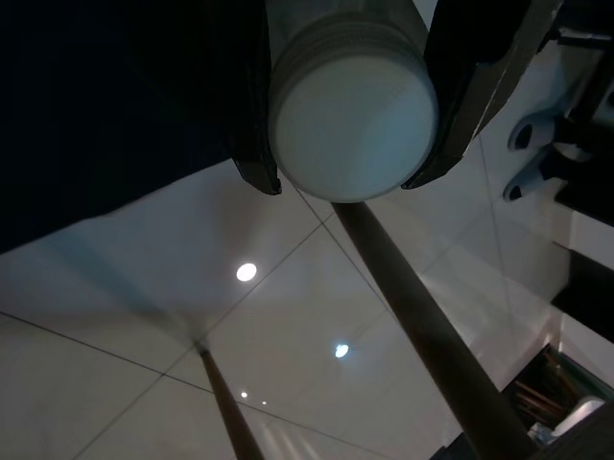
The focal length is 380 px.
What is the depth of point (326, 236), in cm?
106.9
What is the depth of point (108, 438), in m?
0.999
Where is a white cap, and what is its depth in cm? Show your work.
Position in the image: (352, 116)
Endpoints: (271, 110), (436, 110)
Size in the image = 436 - 271 = 165 px
Physical size ≈ 3.2 cm
Depth = focal length × physical size / size in the image = 380 × 3.2 / 165 = 7.4 cm
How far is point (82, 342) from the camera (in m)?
0.842
